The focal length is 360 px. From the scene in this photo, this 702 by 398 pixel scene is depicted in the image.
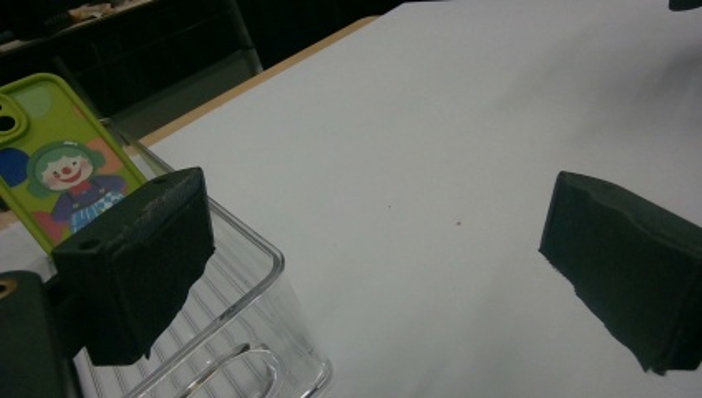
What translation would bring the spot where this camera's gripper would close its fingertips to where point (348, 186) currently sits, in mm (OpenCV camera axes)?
(-12, -11, 152)

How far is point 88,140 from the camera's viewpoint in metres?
0.26

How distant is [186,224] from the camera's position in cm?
8.0

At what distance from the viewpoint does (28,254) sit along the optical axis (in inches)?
11.39

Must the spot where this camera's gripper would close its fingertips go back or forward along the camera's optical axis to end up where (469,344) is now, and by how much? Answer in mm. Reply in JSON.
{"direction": "forward", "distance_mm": 44}

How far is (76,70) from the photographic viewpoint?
1354 millimetres

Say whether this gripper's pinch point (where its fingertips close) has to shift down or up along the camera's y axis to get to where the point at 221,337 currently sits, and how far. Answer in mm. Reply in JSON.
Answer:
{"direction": "down", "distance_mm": 38}

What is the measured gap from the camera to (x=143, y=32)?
1.53 metres

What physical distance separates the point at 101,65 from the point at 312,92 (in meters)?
1.49

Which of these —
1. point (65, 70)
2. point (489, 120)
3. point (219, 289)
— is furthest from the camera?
point (65, 70)

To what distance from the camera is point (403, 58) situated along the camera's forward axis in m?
0.44

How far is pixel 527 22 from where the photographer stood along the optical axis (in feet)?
1.45

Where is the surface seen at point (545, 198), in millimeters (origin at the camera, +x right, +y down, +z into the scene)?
(115, -1, 211)

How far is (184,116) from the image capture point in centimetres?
51.6

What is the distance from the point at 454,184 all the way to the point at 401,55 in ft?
0.89

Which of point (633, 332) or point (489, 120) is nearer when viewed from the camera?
point (633, 332)

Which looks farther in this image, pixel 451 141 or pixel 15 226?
pixel 15 226

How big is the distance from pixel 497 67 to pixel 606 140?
0.16 metres

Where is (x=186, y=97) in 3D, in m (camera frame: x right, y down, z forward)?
(-0.772, -0.479, 1.677)

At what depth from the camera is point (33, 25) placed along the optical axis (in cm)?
93.6

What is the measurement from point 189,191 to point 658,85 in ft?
1.14

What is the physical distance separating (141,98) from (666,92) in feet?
5.82

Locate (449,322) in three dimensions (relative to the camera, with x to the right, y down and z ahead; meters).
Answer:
(0.046, 0.057, 0.166)

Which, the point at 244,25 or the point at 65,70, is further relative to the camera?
the point at 244,25

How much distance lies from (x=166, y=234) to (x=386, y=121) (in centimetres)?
27.3

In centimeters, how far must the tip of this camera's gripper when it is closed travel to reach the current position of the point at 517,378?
9.4

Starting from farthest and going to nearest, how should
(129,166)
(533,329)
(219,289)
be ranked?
(129,166) → (219,289) → (533,329)
